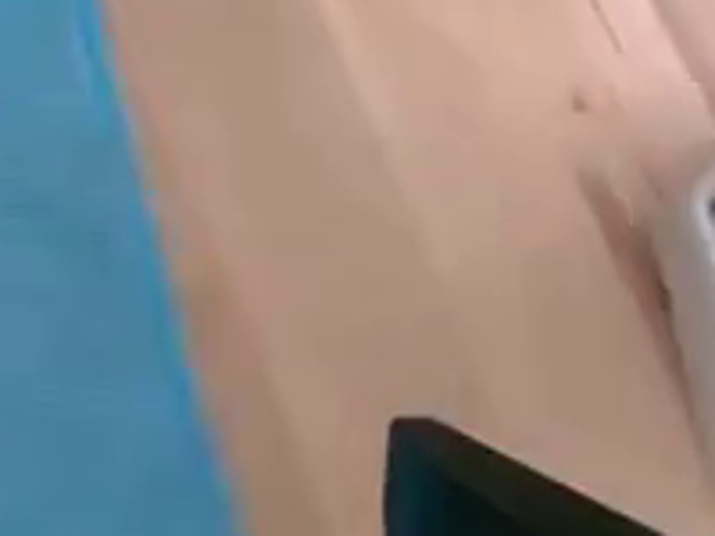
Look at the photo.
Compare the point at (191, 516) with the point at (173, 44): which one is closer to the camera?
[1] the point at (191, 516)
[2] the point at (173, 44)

[1] the point at (191, 516)

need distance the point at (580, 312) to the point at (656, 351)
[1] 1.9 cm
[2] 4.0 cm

[1] 1.9 cm

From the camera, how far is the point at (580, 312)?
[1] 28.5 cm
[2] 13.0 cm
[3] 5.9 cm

[1] 28.5 cm

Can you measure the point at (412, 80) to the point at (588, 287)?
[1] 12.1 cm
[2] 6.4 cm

[2] 6.4 cm

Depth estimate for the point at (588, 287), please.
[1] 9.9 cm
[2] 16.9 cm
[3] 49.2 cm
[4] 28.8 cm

[4] 28.8 cm

